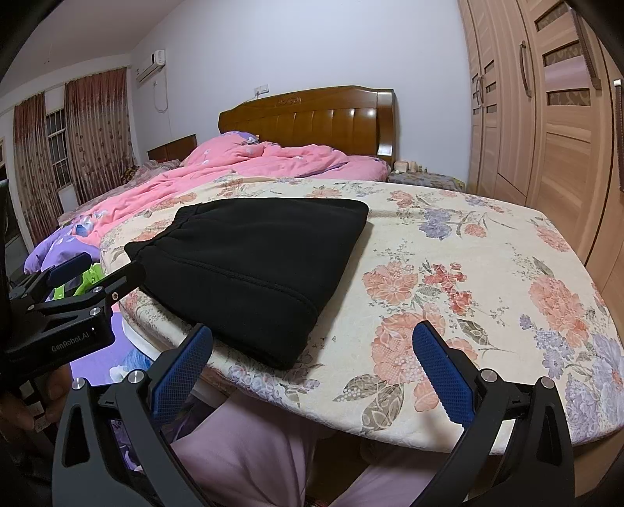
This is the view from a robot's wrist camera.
* **lens-to-pants near (250,268) distance:** 23.4 centimetres.
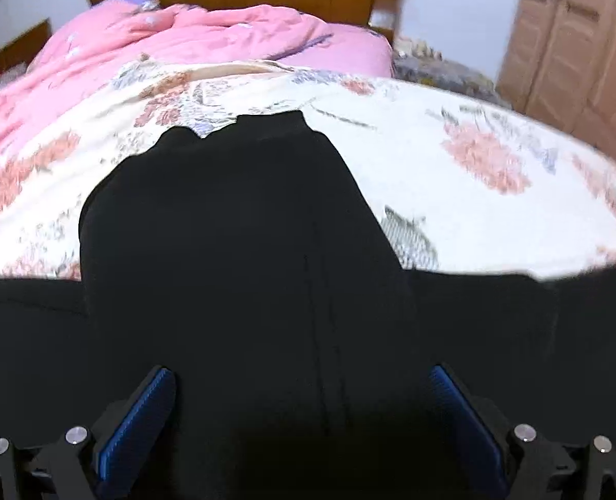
* **lens-to-spot at (496,427) distance:** 6.6 centimetres.
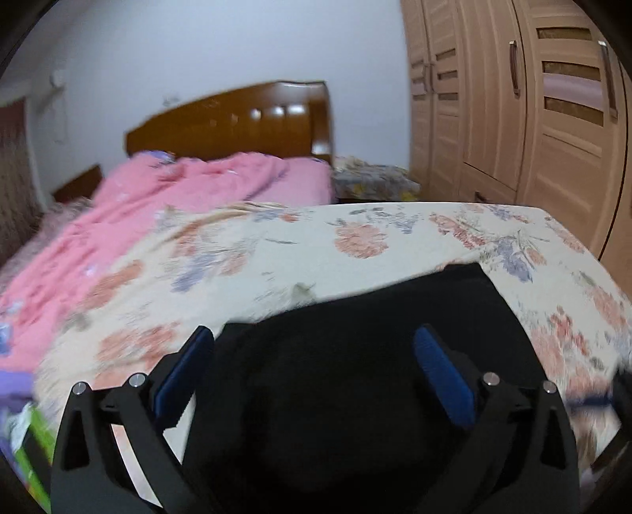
* **lens-to-floral sheet near (316,245) distance:** 39.6 centimetres.
